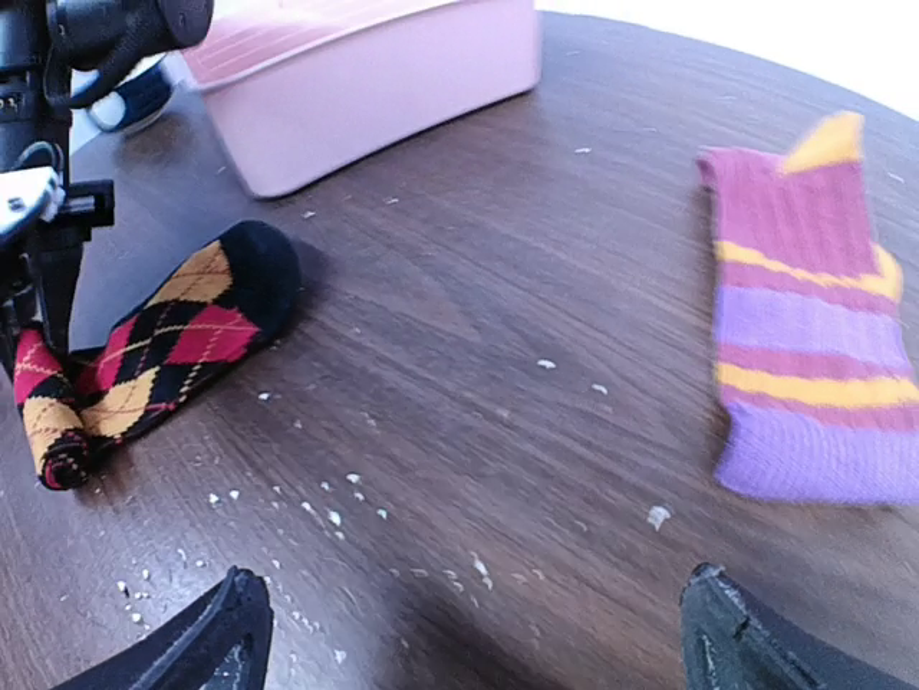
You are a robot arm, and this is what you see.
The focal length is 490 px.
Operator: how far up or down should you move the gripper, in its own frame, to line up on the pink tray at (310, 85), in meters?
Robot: Up: 0.121 meters.
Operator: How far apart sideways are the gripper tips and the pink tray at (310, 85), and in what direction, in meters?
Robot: Left: 0.084 meters.
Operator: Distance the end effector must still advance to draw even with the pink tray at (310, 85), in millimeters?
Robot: 195 millimeters.
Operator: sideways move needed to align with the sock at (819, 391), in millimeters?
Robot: Right: 121 millimeters.
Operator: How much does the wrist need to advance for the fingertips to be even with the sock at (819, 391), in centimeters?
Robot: 5.8 centimeters.
